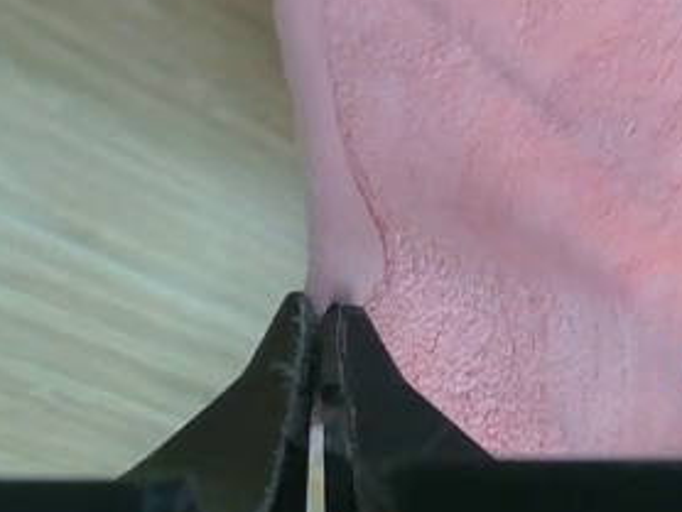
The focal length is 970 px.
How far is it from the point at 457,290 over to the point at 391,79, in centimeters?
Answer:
6.2 cm
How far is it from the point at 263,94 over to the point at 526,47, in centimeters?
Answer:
7.2 cm
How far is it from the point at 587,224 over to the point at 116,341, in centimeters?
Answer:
13.8 cm
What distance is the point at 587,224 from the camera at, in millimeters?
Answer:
283 mm
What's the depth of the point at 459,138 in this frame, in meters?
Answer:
0.254 m
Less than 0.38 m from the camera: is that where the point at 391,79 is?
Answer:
yes
